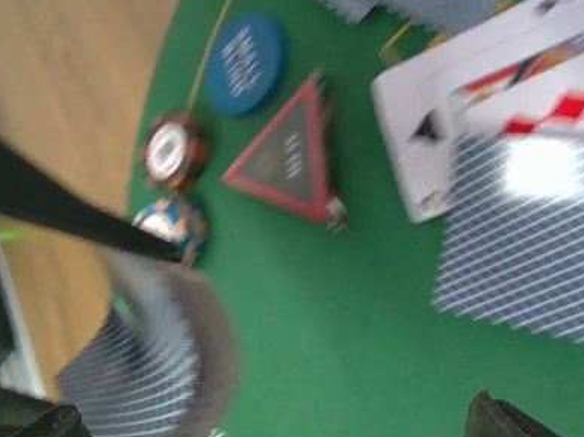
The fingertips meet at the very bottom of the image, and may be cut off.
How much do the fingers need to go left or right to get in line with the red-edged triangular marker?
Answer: right: 0.2 centimeters
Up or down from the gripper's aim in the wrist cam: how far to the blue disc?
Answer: up: 2.0 centimeters
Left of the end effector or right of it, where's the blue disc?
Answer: left
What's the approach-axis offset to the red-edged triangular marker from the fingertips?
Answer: 16.9 centimeters
